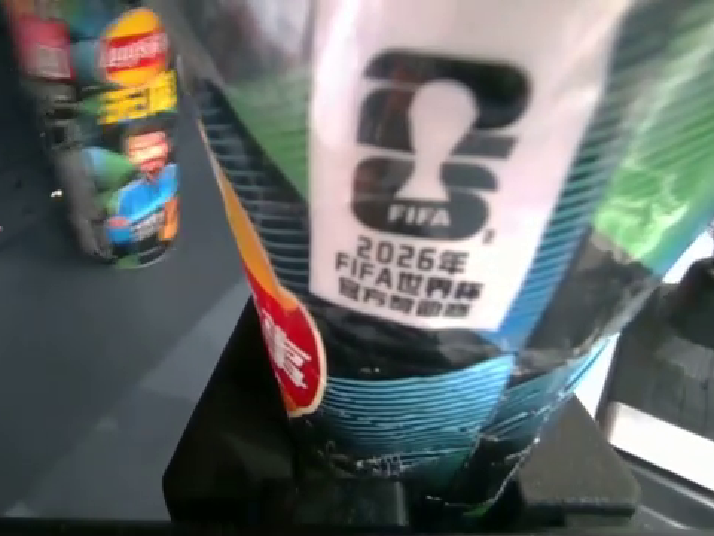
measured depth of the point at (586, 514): 7.0 cm.
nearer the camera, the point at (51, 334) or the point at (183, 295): The point at (51, 334).
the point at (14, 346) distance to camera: 28.2 cm.
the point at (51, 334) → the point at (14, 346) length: 2.1 cm.
